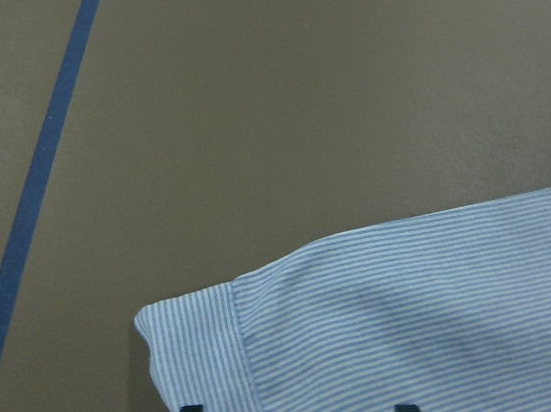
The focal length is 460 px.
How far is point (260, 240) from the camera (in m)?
0.215
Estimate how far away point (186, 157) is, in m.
0.233
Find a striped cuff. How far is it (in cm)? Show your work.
Pixel: (189, 331)
Edge pixels: (149, 367), (243, 346)
Size in pixels = sqrt((243 - 149)^2 + (367 - 346)^2) = 96 px
True size: about 3.6 cm
Distance from the camera = focal length * true size / size in pixels = 460 * 3.6 / 96 = 17.2 cm
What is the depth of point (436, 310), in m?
0.201
